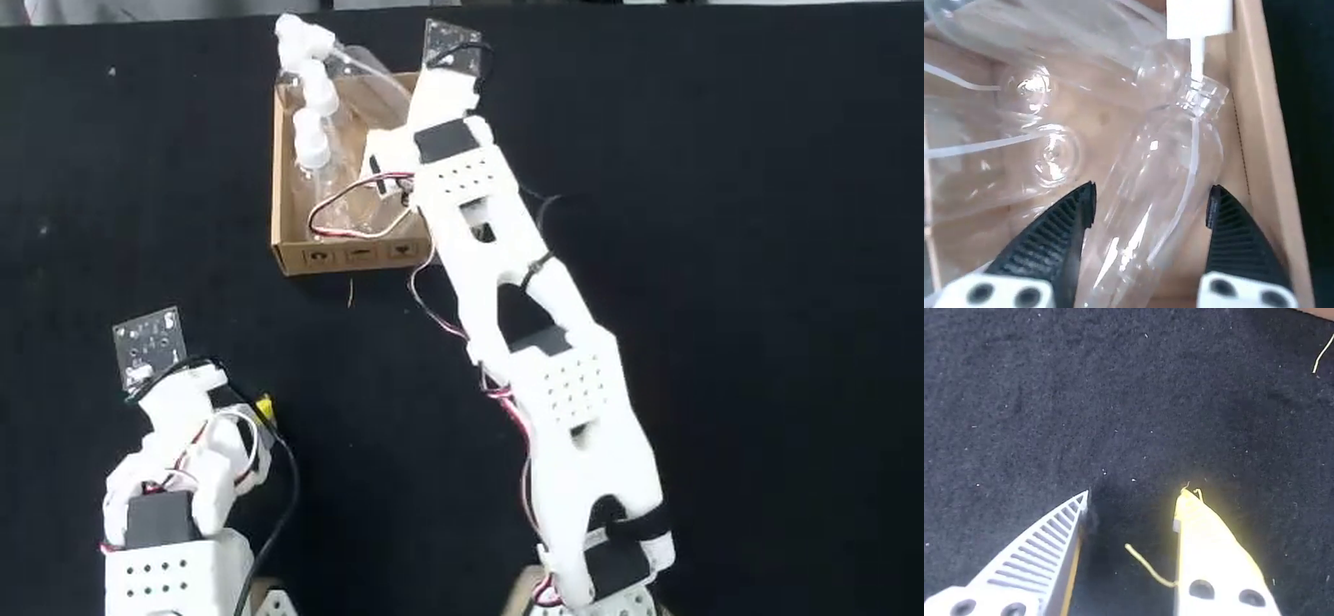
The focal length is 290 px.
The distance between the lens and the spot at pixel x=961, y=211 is 0.155 m.
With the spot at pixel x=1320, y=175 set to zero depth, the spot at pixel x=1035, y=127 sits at 0.042 m.
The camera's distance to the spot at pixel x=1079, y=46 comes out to 0.160 m.
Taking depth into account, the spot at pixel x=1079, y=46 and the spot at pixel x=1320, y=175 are 0.135 m apart.
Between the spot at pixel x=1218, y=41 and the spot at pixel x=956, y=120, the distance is 0.146 m.
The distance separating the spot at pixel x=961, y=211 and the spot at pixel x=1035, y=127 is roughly 0.060 m.
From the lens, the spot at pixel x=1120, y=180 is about 0.158 m away.
